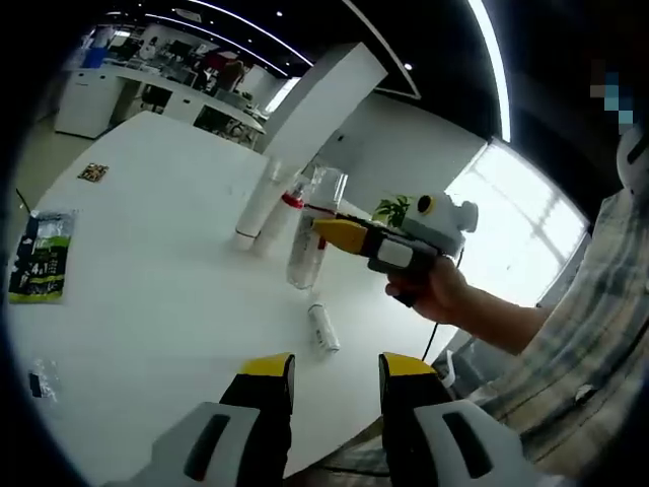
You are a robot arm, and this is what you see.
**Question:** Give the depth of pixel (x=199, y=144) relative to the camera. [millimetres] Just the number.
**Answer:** 582

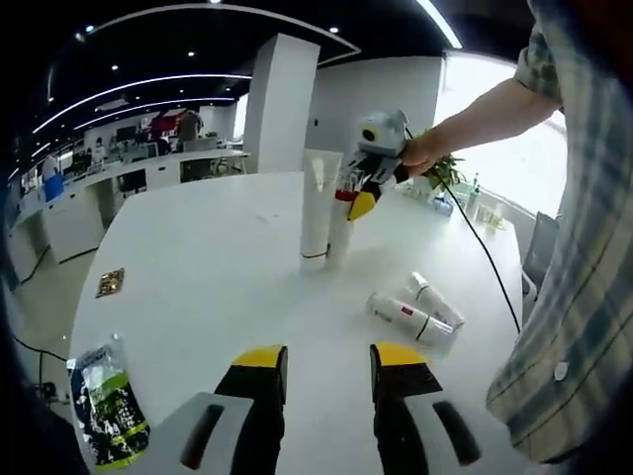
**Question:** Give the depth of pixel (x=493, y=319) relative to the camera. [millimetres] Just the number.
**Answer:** 270

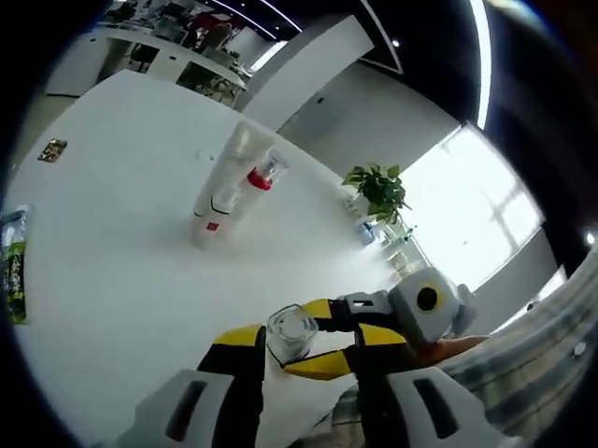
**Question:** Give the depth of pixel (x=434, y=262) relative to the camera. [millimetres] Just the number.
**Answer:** 1927

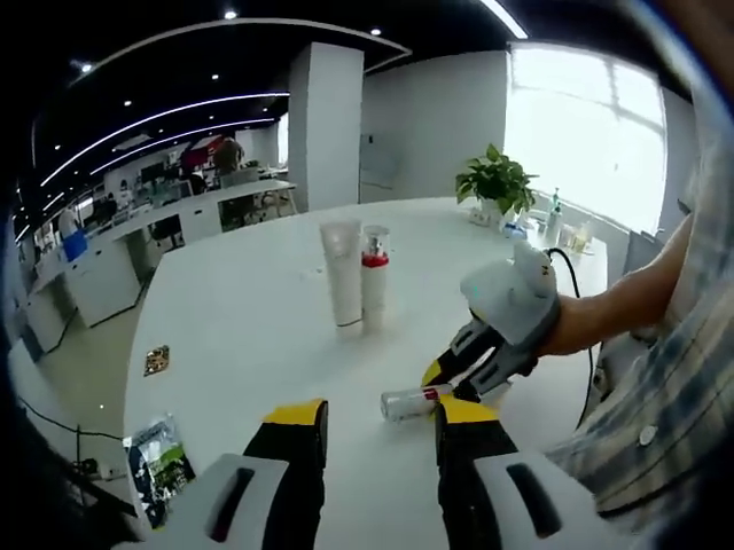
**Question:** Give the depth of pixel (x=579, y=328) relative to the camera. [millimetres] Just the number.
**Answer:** 162

